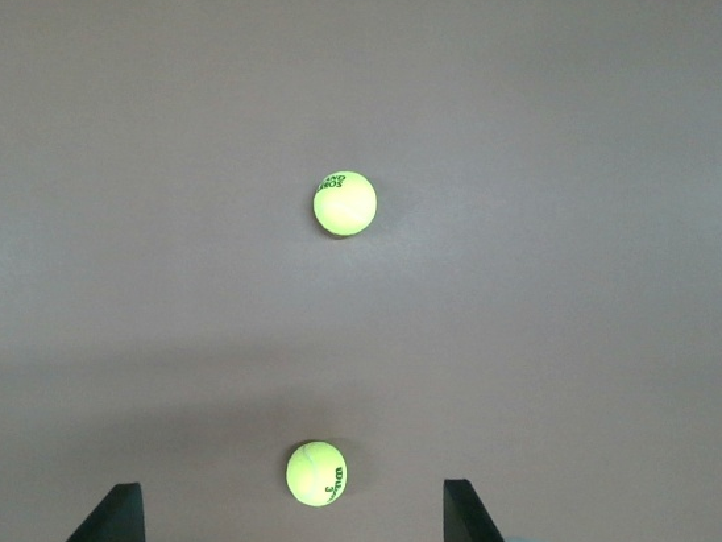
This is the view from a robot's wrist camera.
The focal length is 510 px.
Prompt: What is the depth gap between the gripper fingertips and the yellow-green tennis ball at (316, 470), along the approach direction only? Round it.
Response: about 35 centimetres

